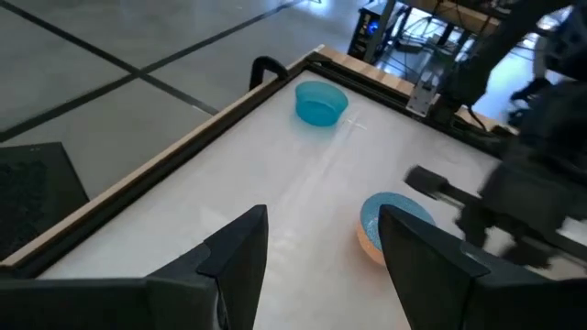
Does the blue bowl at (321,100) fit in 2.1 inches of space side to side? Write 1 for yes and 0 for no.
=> 0
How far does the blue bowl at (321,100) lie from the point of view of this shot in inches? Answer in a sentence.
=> The blue bowl at (321,100) sits about 26.4 inches away.
